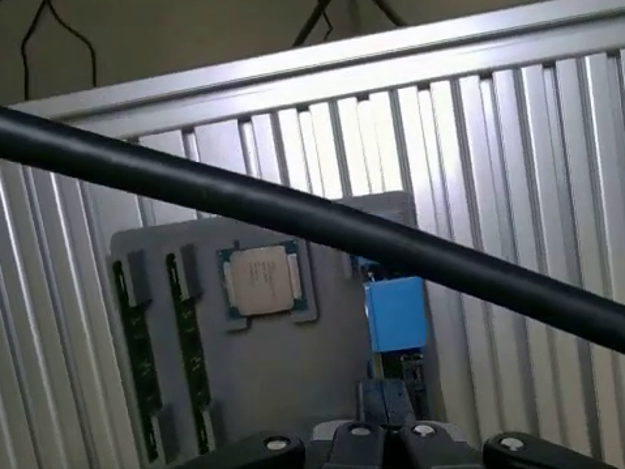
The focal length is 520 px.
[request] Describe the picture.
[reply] A grey tray holding a processor chip, two green memory sticks and a part with a blue block on it rests on a ridged silver metal surface, with a black bar crossing in front and gripper fingers at the bottom.
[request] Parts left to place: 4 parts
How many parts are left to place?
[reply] There are 4 parts left to place.
[request] Say the depth of the processor chip at (266, 280). Report lengths in mm.
[reply] ~329 millimeters
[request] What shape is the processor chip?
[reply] The processor chip is roughly square.
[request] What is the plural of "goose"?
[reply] Geese
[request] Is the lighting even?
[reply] No, the metal surface is bright in the middle while other areas are darker.
[request] Length of the straight line joining the spot at (394, 315) and the processor chip at (266, 280)? Report lengths in mm.
[reply] ~161 millimeters
[request] Would pixel (145, 370) be farther from the viewpoint than the spot at (394, 315)? Yes or no?
[reply] yes
